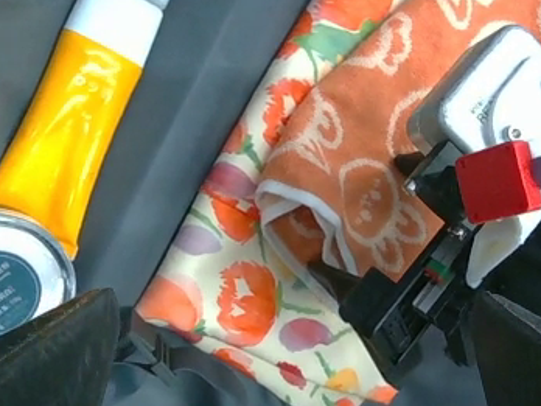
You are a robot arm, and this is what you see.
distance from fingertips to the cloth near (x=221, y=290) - 15.6 centimeters
